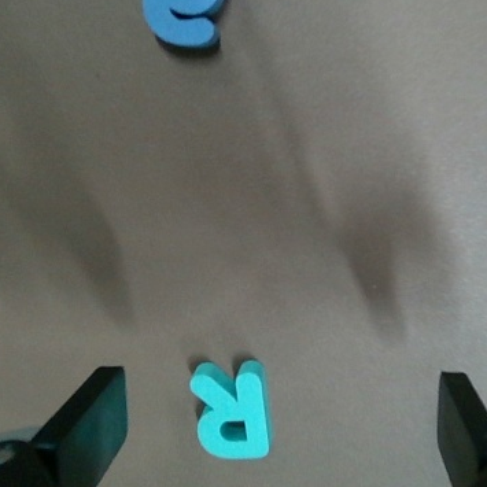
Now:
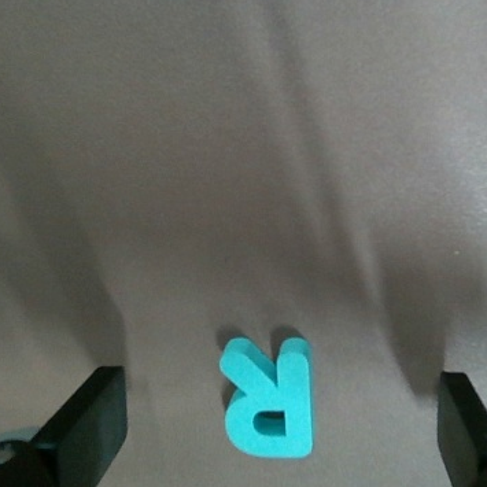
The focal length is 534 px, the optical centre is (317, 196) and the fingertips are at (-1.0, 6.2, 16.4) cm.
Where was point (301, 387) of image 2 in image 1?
[256, 401]
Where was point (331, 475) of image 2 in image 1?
[288, 471]
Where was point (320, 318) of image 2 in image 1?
[270, 342]
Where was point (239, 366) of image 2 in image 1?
[206, 386]
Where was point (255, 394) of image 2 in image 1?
[220, 408]
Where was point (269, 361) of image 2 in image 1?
[230, 381]
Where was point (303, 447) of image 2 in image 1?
[262, 449]
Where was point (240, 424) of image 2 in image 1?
[210, 433]
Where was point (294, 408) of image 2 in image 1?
[252, 418]
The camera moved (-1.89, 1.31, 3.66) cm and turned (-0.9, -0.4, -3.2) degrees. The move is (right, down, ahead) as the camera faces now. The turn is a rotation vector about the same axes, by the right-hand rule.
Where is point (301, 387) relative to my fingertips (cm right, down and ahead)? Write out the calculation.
In image 1: (256, 401)
Lens distortion: small
Corrected for the turn = (256, 401) rotated by (0.9, 0.4, 3.2) degrees = (249, 388)
Disparity in x = 249 - 301 = -52 px
Pixels from centre = 249 - 317 = -68 px
Depth = (focal length × move right - pixels from centre × move ahead) / disparity = (534 × (-1.89) - (-68) × 3.66) / (-52) = (-1009.26 - (-248.88)) / (-52) = -760.38 / (-52) = 14.6 cm
Right of the camera = (x - centre x) × depth / focal length = (301 - 317) × 14.6 / 534 = -0.4 cm
Down from the camera = (y - centre y) × depth / focal length = (387 - 196) × 14.6 / 534 = 5.2 cm
From the fingertips = (right, down, depth) - fingertips = (-0.4, 5.2, 14.6) - (-1.0, 6.2, 16.4) = (0.6, -1.0, -1.8) cm
Between the fingers? maybe
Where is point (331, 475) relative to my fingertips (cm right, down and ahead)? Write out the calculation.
In image 1: (288, 471)
Lens distortion: small
Corrected for the turn = (288, 471) rotated by (0.9, 0.4, 3.2) degrees = (277, 458)
Disparity in x = 277 - 331 = -54 px
Pixels from centre = 277 - 317 = -40 px
Depth = (focal length × move right - pixels from centre × move ahead) / disparity = (534 × (-1.89) - (-40) × 3.66) / (-54) = (-1009.26 - (-146.4)) / (-54) = -862.86 / (-54) = 16.0 cm
Right of the camera = (x - centre x) × depth / focal length = (331 - 317) × 16.0 / 534 = 0.4 cm
Down from the camera = (y - centre y) × depth / focal length = (475 - 196) × 16.0 / 534 = 8.4 cm
From the fingertips = (right, down, depth) - fingertips = (0.4, 8.4, 16.0) - (-1.0, 6.2, 16.4) = (1.4, 2.2, -0.4) cm
Between the fingers? no
